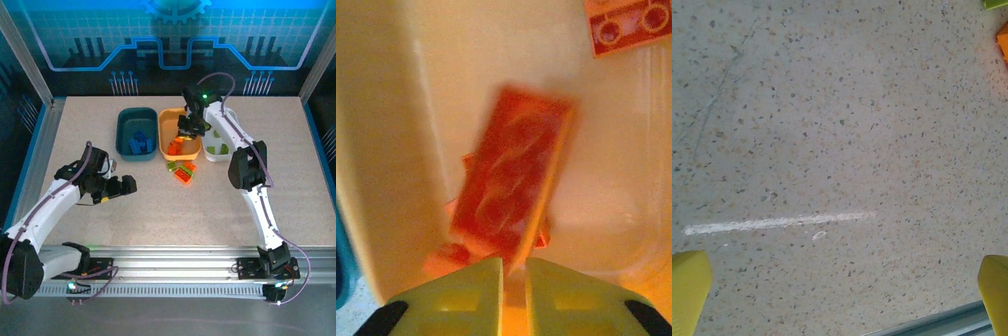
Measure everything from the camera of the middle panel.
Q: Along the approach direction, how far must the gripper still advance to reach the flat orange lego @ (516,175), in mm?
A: approx. 44 mm
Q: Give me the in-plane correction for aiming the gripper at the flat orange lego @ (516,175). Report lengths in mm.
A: right 1 mm, up 13 mm
